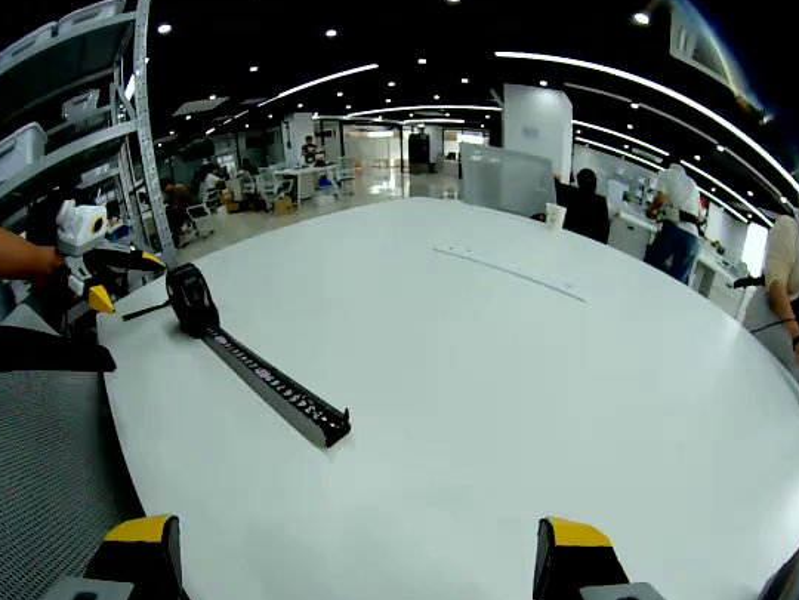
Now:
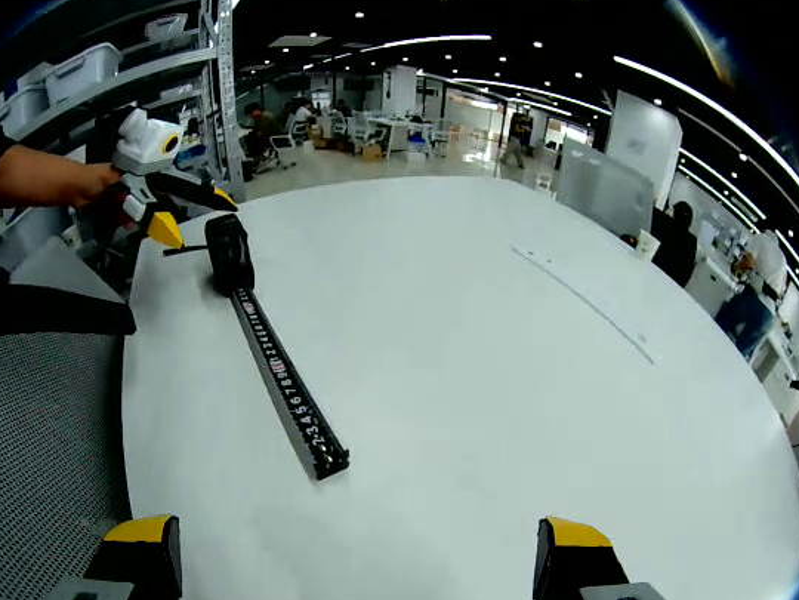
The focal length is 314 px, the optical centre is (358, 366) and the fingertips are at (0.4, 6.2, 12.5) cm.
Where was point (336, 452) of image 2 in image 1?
[336, 417]
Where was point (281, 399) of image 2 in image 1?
[275, 394]
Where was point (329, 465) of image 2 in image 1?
[334, 430]
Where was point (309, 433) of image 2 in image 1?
[308, 411]
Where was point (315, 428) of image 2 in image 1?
[313, 407]
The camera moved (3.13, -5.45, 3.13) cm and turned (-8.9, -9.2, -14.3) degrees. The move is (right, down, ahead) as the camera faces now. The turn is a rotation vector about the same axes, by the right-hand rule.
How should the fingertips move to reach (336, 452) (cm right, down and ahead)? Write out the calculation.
Match in image 1: (336, 417)
Lens distortion: small
Without the rotation = (336, 417) rotated by (8.9, 9.2, 14.3) degrees = (380, 368)
Shift in y = 368 − 452 = -84 px
Pixels from centre = 368 − 366 = 2 px
Depth = (focal length × move down − pixels from centre × move ahead) / shift = (314 × (-5.45) − 2 × 3.13) / (-84) = (-1711.3 − 6.26) / (-84) = -1717.56 / (-84) = 20.4 cm
Right of the camera ≈ -1.5 cm
Down from the camera ≈ 5.8 cm
From the fingertips = (right, down, depth) − fingertips = (-1.5, 5.8, 20.4) − (0.4, 6.2, 12.5) = (-1.9, -0.4, 7.9) cm
Between the fingers? no
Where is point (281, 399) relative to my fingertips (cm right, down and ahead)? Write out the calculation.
Match in image 1: (275, 394)
Lens distortion: small
Without the rotation = (275, 394) rotated by (8.9, 9.2, 14.3) degrees = (328, 331)
Shift in y = 331 − 399 = -68 px
Pixels from centre = 331 − 366 = -35 px
Depth = (focal length × move down − pixels from centre × move ahead) / shift = (314 × (-5.45) − (-35) × 3.13) / (-68) = (-1711.3 − (-109.55)) / (-68) = -1601.75 / (-68) = 23.6 cm
Right of the camera = (x − centre x) × depth / focal length = (281 − 358) × 23.6 / 314 = -5.8 cm
Down from the camera = (y − centre y) × depth / focal length = (399 − 366) × 23.6 / 314 = 2.5 cm
From the fingertips = (right, down, depth) − fingertips = (-5.8, 2.5, 23.6) − (0.4, 6.2, 12.5) = (-6.2, -3.7, 11.1) cm
Between the fingers? no
